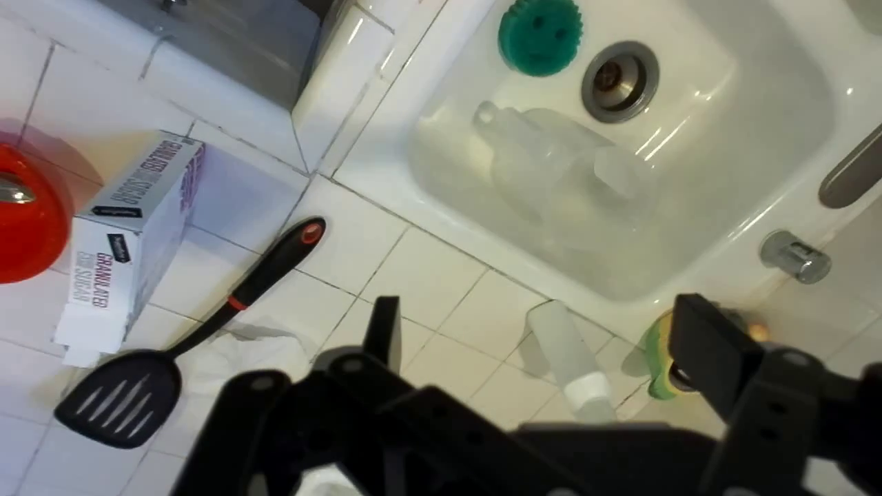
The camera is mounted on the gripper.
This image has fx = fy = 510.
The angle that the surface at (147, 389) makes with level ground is 17°.
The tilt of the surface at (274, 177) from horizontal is 0°.
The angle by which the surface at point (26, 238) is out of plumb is 37°.
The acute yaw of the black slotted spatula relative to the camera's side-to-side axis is 38°.
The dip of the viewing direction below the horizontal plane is 57°.
